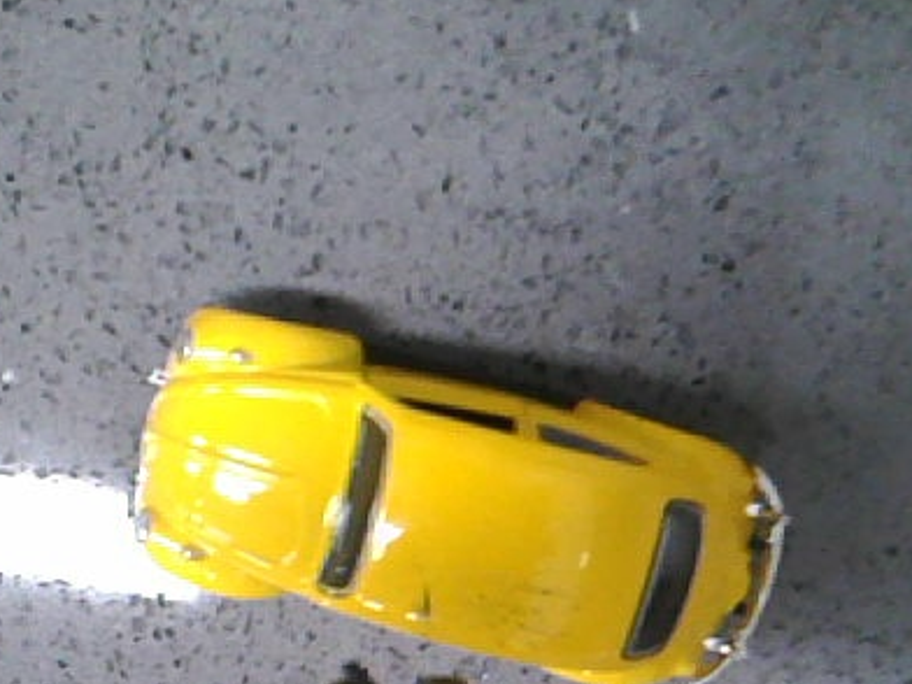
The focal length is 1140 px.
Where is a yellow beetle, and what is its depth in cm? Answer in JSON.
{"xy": [594, 545], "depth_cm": 17.2}
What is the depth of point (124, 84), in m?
0.196
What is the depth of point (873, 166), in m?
0.201
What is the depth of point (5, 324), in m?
0.202
